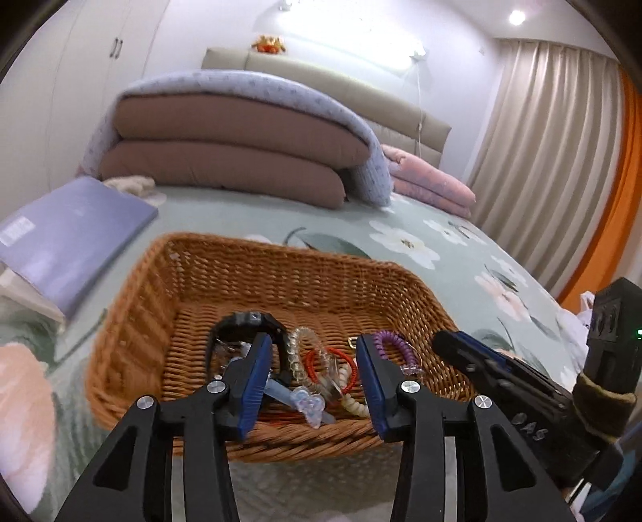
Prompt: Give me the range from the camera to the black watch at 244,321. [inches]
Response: 6.1 in

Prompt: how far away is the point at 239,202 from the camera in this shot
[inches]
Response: 18.7 in

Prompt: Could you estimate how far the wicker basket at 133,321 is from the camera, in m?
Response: 0.130 m

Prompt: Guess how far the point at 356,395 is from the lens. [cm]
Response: 18.0 cm

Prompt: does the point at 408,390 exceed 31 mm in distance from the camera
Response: yes

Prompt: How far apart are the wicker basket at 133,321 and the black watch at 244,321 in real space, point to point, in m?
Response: 0.080 m

